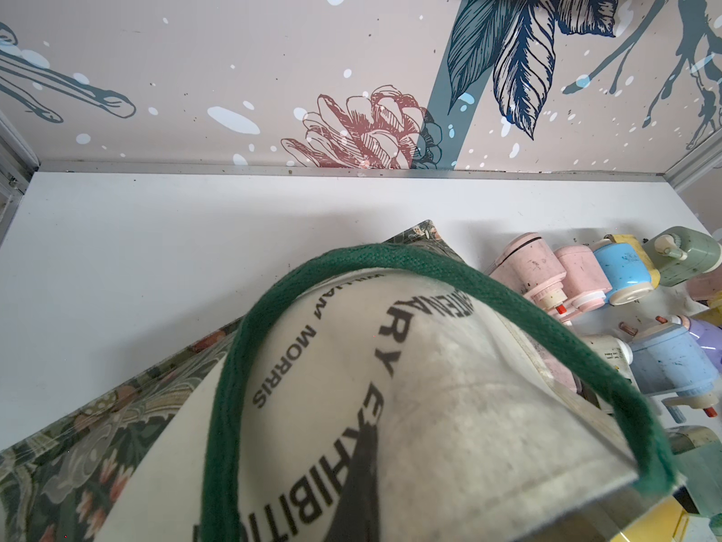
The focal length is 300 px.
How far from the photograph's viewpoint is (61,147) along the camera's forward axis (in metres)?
0.421

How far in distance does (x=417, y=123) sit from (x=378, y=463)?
48.9 centimetres

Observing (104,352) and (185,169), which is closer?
(104,352)

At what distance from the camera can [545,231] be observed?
495mm

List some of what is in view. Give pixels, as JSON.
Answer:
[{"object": "green handle", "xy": [227, 375]}]

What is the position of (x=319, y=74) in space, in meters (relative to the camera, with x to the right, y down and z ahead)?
(-0.053, -0.241, 0.397)

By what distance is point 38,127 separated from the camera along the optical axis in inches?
15.64

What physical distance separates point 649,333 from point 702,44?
45.0 cm

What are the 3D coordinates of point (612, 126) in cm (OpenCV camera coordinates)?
(47.8, -25.6, 54.4)

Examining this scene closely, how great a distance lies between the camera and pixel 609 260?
37.6 centimetres

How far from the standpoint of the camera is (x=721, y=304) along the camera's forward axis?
1.252ft

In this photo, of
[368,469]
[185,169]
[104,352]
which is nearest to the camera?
[368,469]

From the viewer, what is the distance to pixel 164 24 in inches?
13.11

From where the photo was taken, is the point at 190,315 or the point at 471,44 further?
the point at 471,44

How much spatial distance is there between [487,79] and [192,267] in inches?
18.51

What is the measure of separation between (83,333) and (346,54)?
0.411 m

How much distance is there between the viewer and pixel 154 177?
0.421 m

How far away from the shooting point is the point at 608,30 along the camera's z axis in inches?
15.85
